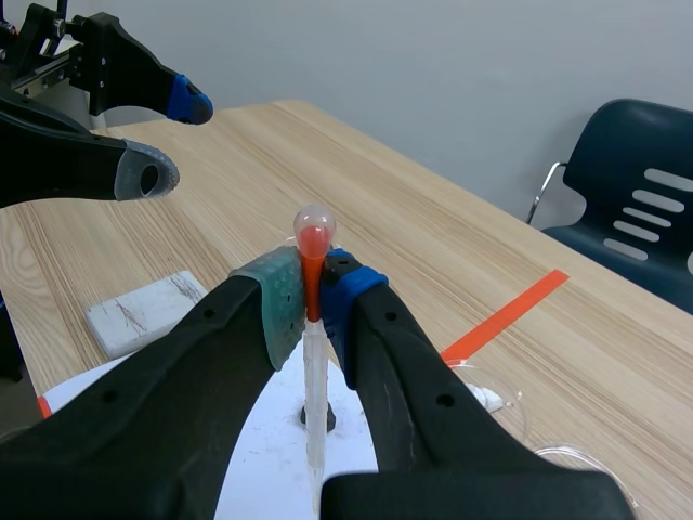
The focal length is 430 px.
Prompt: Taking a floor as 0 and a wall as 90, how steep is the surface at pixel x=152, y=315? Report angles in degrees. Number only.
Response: 3

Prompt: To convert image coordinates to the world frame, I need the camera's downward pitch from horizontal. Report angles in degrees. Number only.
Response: 39

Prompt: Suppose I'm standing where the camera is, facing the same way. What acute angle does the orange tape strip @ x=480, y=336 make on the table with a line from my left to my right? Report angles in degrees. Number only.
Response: 40

